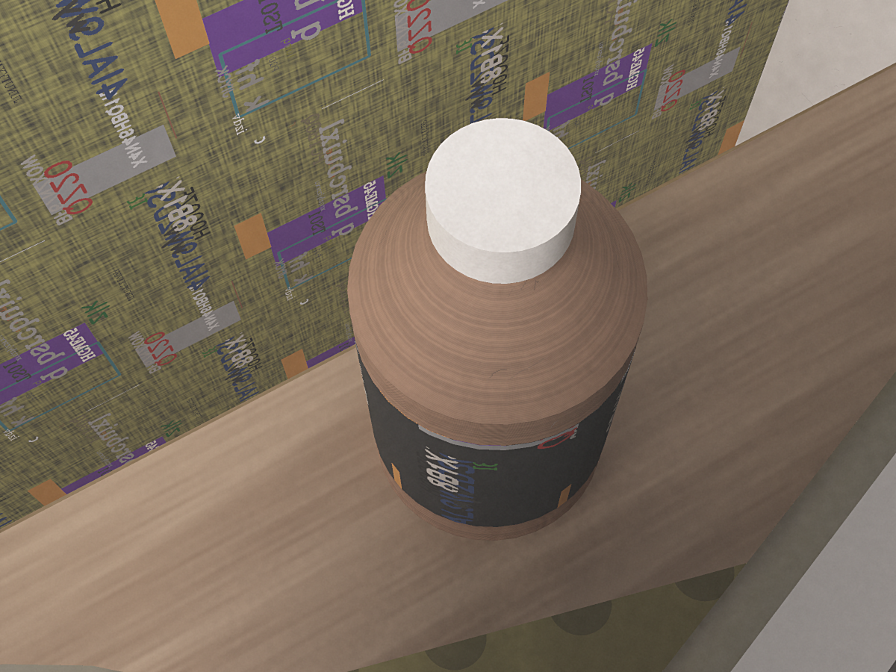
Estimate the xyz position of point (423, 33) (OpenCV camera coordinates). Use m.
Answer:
(-0.011, -0.135, 0.539)

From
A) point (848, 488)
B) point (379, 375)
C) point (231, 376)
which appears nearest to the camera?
point (848, 488)

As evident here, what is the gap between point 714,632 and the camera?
20.9cm

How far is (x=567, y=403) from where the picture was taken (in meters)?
0.257

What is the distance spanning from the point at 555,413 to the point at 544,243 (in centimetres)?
4.6

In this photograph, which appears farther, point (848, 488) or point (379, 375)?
point (379, 375)

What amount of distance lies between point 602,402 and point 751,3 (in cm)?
47.1

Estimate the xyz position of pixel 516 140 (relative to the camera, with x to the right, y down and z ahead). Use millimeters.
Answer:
(13, -38, 236)

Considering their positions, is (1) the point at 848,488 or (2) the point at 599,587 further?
(2) the point at 599,587

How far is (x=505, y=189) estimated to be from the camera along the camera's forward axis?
23.1cm

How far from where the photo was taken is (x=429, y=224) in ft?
0.778

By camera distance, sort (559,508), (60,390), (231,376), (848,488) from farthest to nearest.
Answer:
(231,376), (60,390), (559,508), (848,488)

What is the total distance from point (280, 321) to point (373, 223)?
43.2 centimetres

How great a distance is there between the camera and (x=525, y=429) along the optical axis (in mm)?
261

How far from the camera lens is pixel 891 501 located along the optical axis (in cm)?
12.2

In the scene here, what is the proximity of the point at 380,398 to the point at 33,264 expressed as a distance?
0.304m

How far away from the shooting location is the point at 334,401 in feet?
1.192

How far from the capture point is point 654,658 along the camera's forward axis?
0.331 meters

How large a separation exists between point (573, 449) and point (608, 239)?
56 mm

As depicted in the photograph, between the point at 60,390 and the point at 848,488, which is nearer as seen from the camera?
the point at 848,488

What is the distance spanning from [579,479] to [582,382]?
73 mm

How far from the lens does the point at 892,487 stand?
0.402 feet

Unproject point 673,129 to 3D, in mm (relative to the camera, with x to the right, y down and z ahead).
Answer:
(143, -130, 762)
